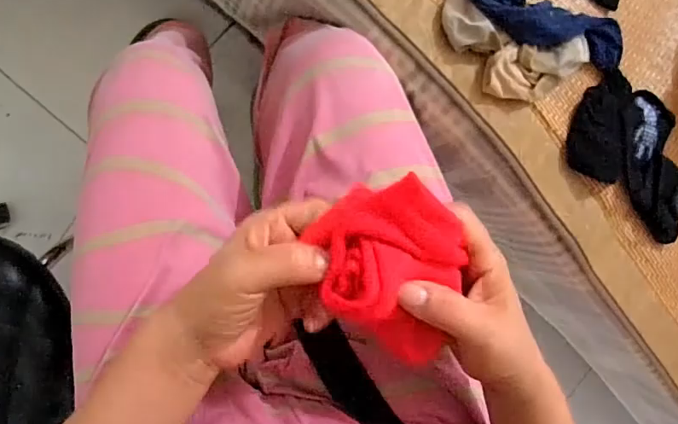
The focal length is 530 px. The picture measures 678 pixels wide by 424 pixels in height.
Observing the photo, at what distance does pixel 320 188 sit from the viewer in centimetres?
40.9

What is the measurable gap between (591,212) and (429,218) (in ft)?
0.962

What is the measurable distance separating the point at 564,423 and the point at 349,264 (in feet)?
0.634

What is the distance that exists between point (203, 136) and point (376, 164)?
142 mm

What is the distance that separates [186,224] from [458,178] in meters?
0.293

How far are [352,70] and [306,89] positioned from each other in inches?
1.60

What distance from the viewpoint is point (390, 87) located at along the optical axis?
0.436 m

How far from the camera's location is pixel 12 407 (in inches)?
21.01

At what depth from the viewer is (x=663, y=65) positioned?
50.1cm

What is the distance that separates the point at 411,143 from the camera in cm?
42.6

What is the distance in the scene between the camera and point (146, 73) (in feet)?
1.325

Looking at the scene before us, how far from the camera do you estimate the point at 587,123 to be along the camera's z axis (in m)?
0.478

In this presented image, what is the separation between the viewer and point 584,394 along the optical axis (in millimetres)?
1044

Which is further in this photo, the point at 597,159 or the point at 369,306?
the point at 597,159

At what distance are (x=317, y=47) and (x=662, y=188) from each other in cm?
37.7

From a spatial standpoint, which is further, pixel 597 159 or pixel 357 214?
pixel 597 159

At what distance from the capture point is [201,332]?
0.946ft

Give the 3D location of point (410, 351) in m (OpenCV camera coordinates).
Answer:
(0.042, 0.081, 0.300)

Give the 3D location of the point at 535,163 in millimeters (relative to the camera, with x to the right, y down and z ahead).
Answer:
(184, -48, 471)

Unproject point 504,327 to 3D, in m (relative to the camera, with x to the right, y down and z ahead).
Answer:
(0.099, 0.067, 0.299)
